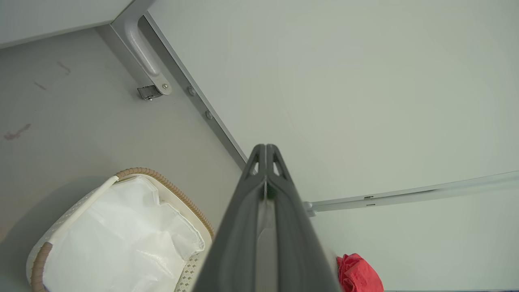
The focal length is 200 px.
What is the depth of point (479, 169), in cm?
62.9
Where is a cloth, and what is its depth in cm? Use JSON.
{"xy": [359, 280], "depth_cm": 52.6}
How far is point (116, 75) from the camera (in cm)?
51.0
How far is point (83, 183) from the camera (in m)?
0.39
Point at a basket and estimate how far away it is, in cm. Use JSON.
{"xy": [170, 194], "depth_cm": 41.0}
